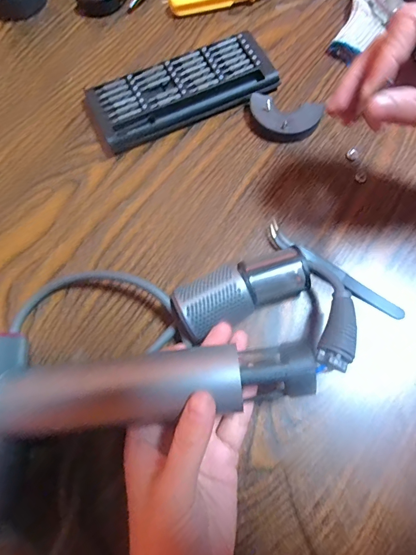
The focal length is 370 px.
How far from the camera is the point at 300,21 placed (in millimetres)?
339

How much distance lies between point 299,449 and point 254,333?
80 millimetres

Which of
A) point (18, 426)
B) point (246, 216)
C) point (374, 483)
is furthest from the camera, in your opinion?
point (246, 216)

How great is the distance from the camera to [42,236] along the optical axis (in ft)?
0.955

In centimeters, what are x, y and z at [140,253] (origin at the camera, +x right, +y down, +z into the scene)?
(-5.0, -1.9, 28.4)

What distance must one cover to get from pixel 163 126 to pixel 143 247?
106mm

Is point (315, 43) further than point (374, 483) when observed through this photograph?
Yes

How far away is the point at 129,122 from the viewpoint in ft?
0.981

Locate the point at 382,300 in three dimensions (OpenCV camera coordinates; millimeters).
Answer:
(128, 16, 259)

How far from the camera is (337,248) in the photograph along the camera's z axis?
0.277 metres

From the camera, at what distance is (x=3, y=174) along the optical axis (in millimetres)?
305

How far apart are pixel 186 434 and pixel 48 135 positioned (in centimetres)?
26.4

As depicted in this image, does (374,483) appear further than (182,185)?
No

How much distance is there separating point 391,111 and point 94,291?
0.734 ft

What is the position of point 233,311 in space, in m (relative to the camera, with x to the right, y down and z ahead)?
(0.017, 0.021, 0.236)

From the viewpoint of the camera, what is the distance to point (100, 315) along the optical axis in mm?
273

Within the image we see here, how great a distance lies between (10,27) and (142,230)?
0.793 feet

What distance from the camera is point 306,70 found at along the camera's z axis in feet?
1.060

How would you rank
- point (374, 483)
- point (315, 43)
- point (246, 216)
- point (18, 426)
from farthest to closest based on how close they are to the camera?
point (315, 43) → point (246, 216) → point (374, 483) → point (18, 426)

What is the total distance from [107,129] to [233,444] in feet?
0.816

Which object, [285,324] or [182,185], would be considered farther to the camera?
[182,185]

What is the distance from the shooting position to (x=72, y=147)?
312mm

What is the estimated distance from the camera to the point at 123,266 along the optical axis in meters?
0.280
